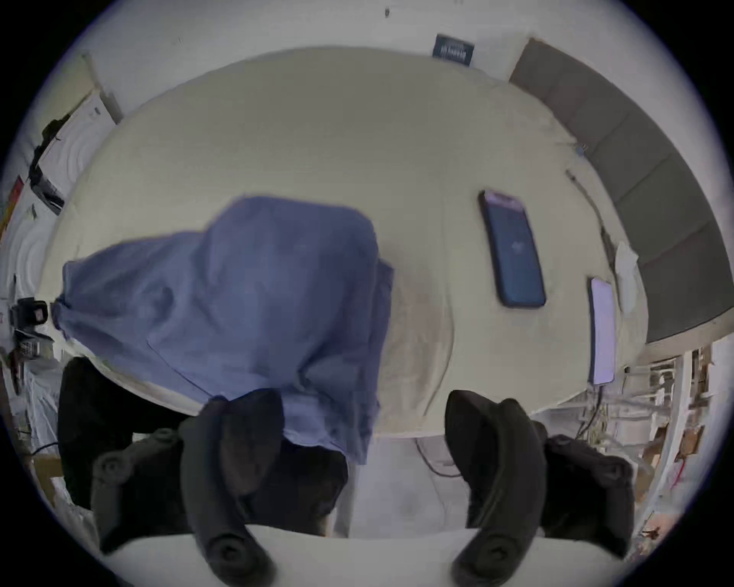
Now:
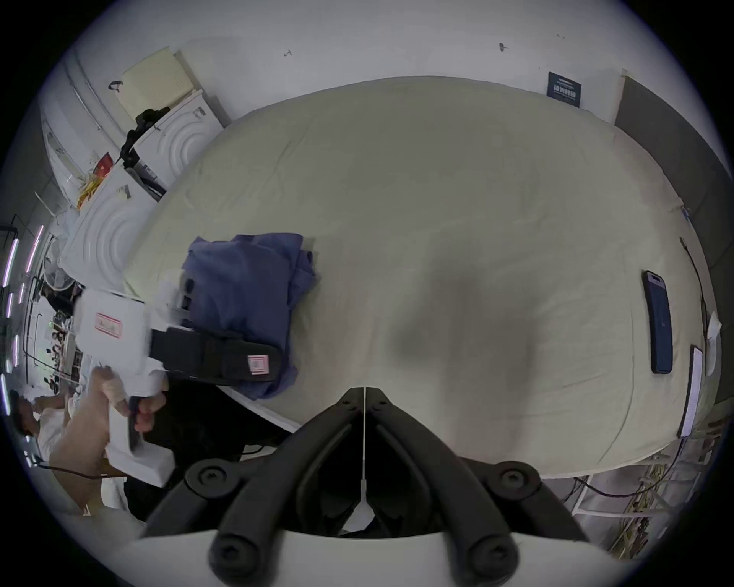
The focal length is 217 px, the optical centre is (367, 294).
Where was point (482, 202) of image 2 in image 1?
[255, 158]
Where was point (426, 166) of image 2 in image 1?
[224, 139]
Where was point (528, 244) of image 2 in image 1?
[286, 184]
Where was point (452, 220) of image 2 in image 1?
[221, 182]
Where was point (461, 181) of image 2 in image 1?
[247, 144]
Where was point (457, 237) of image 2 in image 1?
[219, 196]
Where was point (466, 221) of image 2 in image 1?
[233, 179]
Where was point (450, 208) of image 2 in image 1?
[225, 171]
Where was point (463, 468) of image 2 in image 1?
on the gripper
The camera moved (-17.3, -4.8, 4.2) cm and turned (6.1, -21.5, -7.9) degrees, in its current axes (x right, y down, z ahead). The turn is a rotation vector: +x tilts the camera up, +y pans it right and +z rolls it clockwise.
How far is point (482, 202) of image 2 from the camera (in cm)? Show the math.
Match in image 1: (255, 158)
Lens distortion: too large to triangulate
Depth ≈ 23.5 cm
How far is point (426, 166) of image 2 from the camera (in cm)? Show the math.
Match in image 1: (224, 139)
Lens distortion: too large to triangulate
Depth ≈ 28.0 cm
